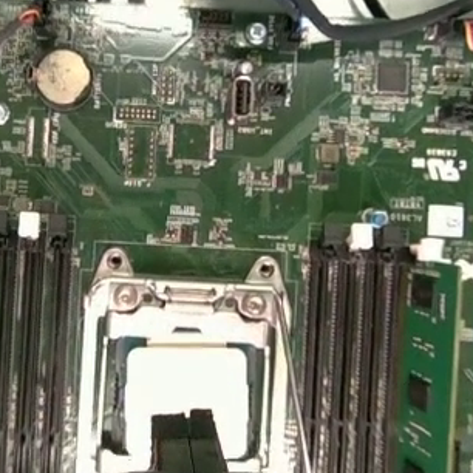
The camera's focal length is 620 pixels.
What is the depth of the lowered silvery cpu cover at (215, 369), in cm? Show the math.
Physical size ≈ 7.8 cm
Edge pixels: (79, 369), (292, 369)
Apparent size = 292 − 79 = 213 px
Depth = focal length × physical size / apparent size = 620 × 7.8 / 213 = 22.7 cm
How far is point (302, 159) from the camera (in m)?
0.23
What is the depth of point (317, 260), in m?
0.22
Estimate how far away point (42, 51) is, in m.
0.23
